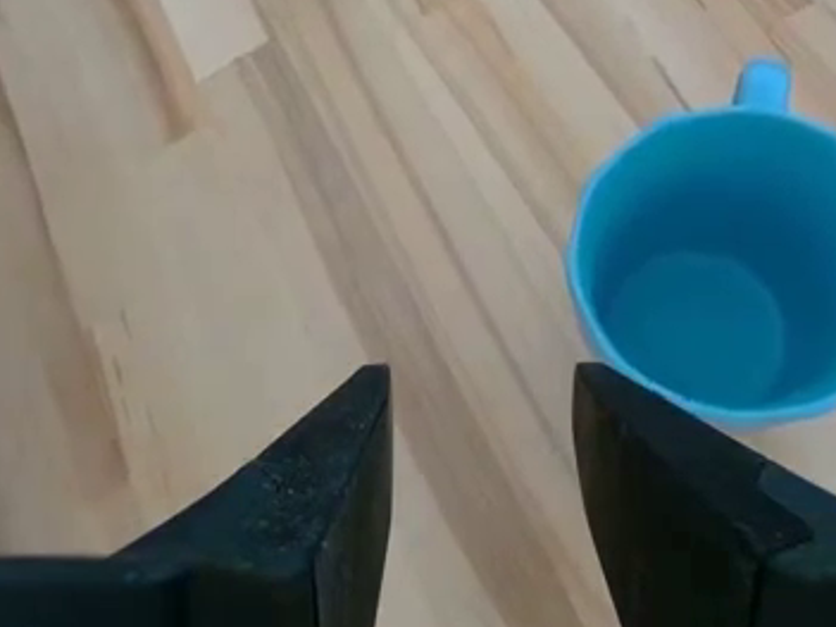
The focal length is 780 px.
Relative to the TCP, is the handle at pixel 765,75 off to the right? -> Yes
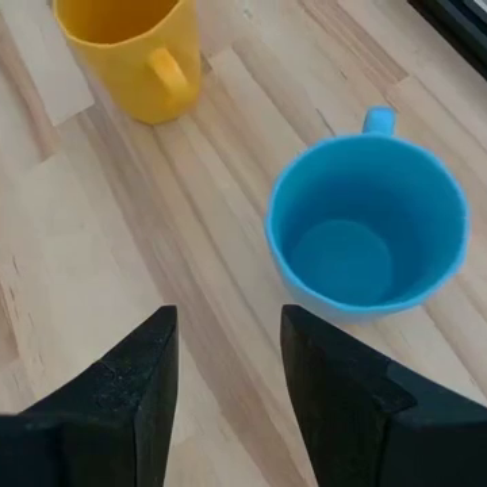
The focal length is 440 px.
Relative to the TCP, is the orange-yellow mug at pixel 146,76 off to the right? -> No
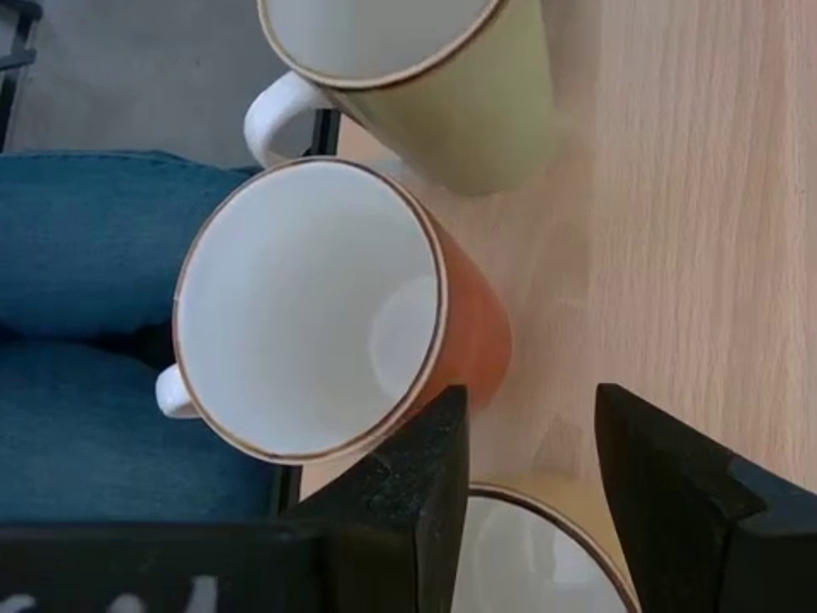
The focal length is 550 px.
Relative to the TCP, is the yellow-dotted mug at pixel 431,67 off to the right? -> No
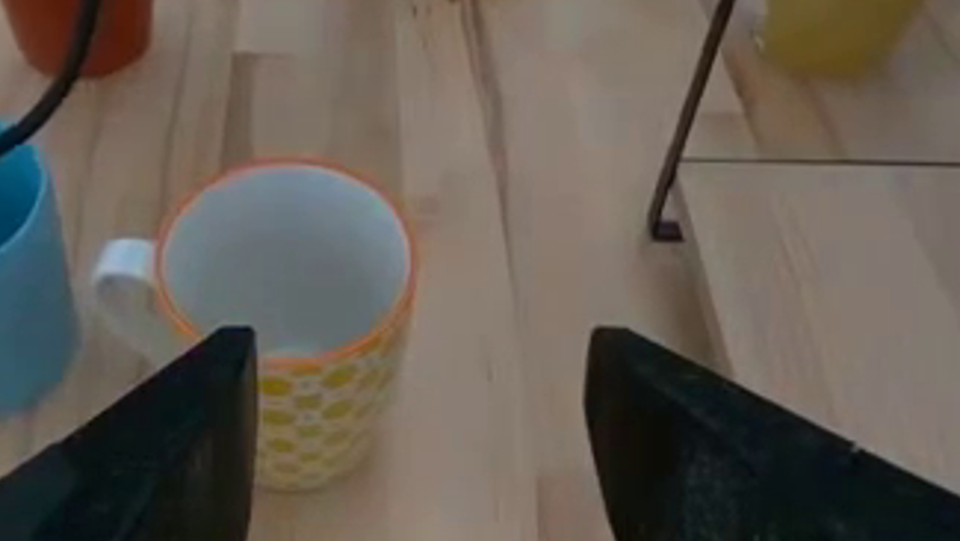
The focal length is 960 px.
Relative to the TCP, is the yellow-dotted mug at pixel 282,252 off to the right? -> No
